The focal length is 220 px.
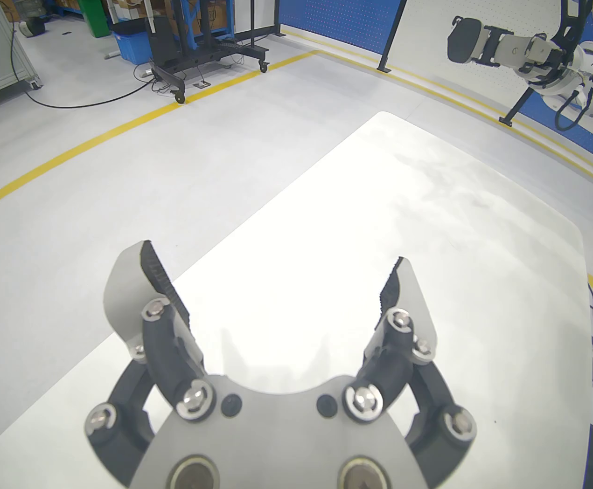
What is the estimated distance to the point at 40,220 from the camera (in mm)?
950

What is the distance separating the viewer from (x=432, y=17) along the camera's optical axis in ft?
6.753

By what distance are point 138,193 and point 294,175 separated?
2.868 ft

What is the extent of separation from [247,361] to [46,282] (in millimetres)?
1135

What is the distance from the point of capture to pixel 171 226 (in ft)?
3.408

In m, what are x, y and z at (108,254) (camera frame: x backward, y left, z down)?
(-0.914, 0.832, 0.043)

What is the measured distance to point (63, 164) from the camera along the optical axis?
3.835 ft

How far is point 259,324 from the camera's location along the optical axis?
271 millimetres

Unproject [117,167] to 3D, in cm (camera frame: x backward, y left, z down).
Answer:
(-120.5, 103.9, -45.1)

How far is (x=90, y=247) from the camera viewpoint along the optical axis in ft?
3.008

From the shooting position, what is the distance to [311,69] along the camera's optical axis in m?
2.335

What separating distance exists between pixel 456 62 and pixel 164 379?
1.656ft

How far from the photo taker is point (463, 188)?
507 mm

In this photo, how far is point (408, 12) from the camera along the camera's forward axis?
2134 millimetres

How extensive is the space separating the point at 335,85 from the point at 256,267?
8.159ft

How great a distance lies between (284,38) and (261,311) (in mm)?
3855

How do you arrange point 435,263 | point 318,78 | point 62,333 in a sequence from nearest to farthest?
1. point 435,263
2. point 62,333
3. point 318,78

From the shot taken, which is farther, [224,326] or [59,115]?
[59,115]

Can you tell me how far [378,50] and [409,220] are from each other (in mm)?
3100

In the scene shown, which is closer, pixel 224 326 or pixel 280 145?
pixel 224 326

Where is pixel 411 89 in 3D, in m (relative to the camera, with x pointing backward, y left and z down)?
(-2.412, -1.246, -1.676)

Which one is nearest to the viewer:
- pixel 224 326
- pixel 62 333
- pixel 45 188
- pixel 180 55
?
pixel 224 326

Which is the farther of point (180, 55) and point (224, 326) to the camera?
point (180, 55)
